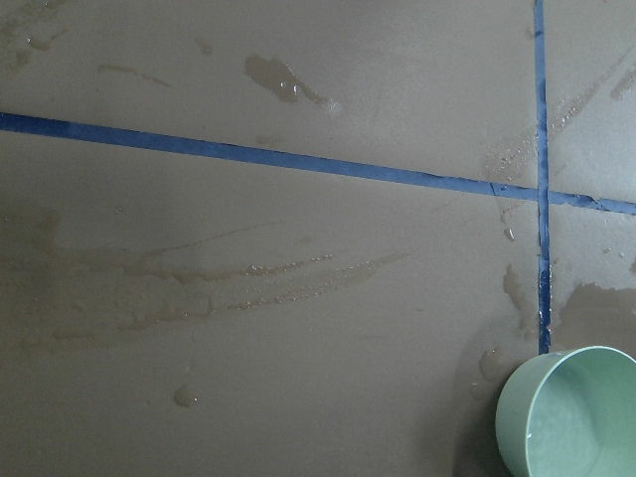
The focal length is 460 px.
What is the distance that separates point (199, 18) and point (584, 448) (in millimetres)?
409

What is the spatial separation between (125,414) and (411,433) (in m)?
0.18

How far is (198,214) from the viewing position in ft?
0.93

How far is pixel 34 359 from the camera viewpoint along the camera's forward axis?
249mm

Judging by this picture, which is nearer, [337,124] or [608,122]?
[337,124]

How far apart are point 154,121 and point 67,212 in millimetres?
73

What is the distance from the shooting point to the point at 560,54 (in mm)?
383

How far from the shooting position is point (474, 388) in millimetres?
328

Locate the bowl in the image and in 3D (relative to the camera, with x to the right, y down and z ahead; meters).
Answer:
(576,418), at (0.194, 0.134, 0.346)

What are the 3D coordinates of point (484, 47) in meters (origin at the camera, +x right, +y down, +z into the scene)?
(0.129, -0.151, 0.360)

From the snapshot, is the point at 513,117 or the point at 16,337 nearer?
the point at 16,337

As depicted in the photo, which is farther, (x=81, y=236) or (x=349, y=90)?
(x=349, y=90)

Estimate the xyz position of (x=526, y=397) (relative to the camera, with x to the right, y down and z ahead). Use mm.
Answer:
(134, 101, 298)

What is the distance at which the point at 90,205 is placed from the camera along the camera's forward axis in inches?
10.42

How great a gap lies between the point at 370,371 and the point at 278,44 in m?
0.23

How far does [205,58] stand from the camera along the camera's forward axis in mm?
293

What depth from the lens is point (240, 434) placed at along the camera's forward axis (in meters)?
0.28

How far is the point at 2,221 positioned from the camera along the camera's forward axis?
0.25 metres
